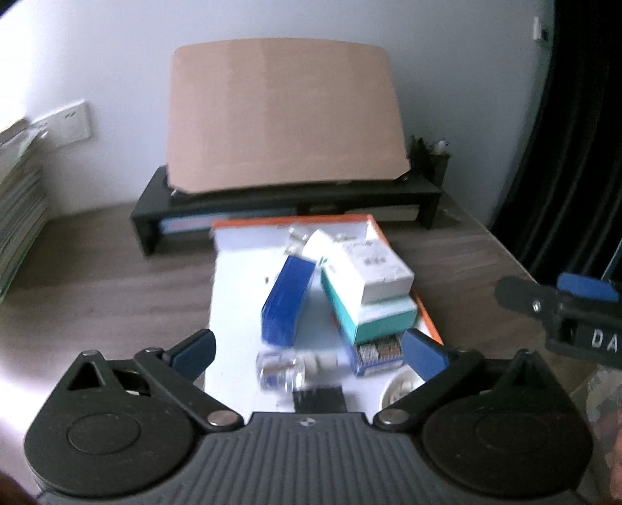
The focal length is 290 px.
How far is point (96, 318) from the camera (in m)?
0.30
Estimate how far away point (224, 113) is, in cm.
38.7
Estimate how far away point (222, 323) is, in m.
0.32
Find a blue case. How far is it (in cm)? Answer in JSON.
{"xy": [283, 305], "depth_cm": 26.7}
